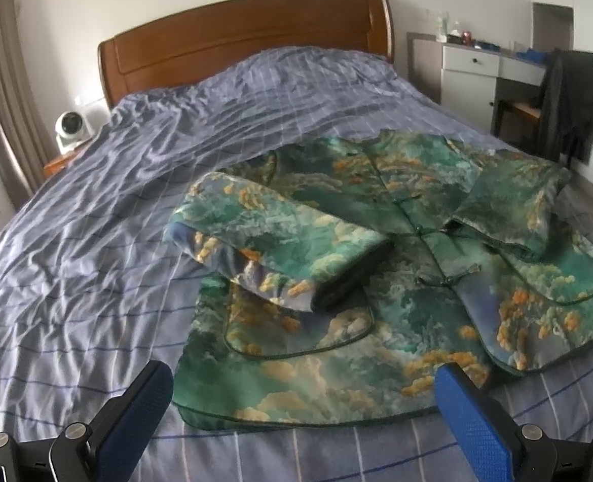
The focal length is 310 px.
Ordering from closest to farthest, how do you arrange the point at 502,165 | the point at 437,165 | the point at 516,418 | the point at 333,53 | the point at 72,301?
the point at 516,418
the point at 72,301
the point at 502,165
the point at 437,165
the point at 333,53

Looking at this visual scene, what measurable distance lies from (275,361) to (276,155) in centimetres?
45.1

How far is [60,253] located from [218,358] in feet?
1.493

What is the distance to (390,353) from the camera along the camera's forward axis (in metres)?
0.244

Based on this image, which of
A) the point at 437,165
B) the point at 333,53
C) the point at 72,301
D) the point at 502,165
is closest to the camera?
the point at 72,301

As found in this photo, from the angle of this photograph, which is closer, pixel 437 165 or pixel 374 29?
pixel 437 165

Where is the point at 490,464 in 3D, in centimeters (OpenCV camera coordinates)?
(5.2, 5.7, 5.5)

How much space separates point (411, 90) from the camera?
1197 mm

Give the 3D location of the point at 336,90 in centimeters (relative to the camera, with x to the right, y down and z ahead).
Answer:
(17.2, -66.6, 126.7)

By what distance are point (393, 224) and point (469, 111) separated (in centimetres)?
173.5

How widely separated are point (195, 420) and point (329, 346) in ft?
0.437

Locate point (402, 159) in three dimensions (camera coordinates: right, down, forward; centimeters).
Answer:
(20.7, -16.4, 58.0)

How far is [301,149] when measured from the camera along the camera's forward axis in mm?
633

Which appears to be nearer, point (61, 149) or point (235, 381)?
point (235, 381)

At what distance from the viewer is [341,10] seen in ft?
5.052

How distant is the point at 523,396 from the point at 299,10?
6.705 ft

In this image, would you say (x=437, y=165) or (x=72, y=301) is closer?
(x=72, y=301)

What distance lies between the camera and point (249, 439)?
0.220 metres

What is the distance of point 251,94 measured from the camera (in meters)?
1.367

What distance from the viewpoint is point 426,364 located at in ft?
0.762

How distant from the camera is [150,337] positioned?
0.317 m

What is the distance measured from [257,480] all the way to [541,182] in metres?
0.529

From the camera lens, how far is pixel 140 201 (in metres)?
0.569
